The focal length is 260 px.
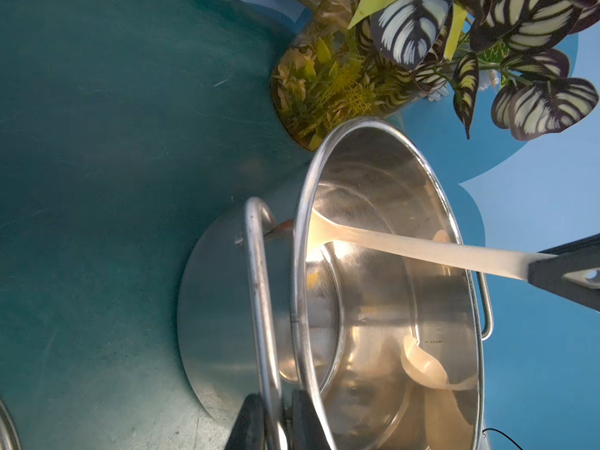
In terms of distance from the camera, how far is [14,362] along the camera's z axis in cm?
15.0

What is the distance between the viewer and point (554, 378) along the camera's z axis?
1.950 ft

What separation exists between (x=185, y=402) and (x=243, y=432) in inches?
7.59

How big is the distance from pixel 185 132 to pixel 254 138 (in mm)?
88

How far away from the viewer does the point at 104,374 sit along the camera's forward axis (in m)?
0.18

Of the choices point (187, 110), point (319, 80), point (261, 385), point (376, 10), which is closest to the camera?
point (261, 385)

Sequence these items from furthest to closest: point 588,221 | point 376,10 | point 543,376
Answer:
point 543,376 > point 588,221 > point 376,10

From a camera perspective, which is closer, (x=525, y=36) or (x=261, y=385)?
(x=261, y=385)

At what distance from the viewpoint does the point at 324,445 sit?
6.4cm

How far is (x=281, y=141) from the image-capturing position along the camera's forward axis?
365 mm

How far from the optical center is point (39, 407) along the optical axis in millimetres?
154

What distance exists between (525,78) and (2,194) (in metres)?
0.41

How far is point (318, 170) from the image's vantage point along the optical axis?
137mm

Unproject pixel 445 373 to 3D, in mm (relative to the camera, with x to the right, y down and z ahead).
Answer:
(149, 143, 276)

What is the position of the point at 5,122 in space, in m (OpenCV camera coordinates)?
(-0.207, -0.068, 0.173)

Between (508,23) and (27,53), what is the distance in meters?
0.36

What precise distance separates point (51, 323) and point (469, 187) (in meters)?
0.79

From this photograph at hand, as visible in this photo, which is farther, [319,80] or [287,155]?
[287,155]

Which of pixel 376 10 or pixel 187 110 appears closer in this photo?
pixel 376 10

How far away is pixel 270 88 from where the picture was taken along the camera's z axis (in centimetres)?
36.9

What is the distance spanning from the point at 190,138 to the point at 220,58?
0.12 metres

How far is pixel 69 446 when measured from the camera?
0.16 metres

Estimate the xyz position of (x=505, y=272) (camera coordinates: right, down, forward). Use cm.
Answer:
(13.7, 3.0, 18.7)
